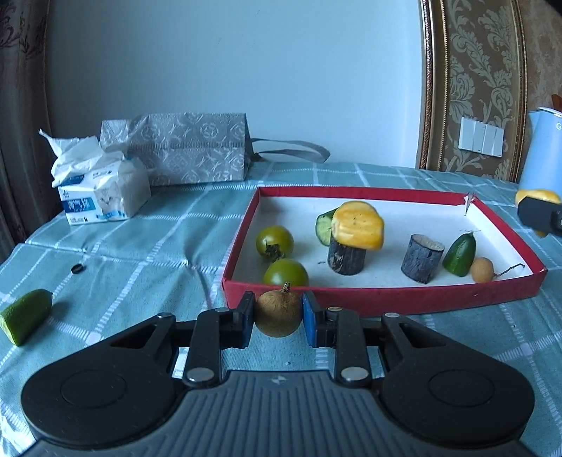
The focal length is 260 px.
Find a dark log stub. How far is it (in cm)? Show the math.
Position in the image: (346, 258)
Opposite edges: (328, 252), (364, 266)
Span in pixels = √((364 - 328)² + (266 - 252)²) = 39 px
Physical span ≈ 3.5 cm
Depth = focal length × physical span / span in pixels = 260 × 3.5 / 39 = 23.3 cm
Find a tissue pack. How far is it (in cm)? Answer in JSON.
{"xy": [101, 190], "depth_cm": 30.5}
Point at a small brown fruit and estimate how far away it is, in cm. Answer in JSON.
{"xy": [482, 270], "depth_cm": 19.2}
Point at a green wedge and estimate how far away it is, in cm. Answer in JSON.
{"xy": [459, 255], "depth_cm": 20.8}
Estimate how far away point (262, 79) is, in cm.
61.4
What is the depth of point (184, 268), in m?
0.238
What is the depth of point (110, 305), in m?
0.195
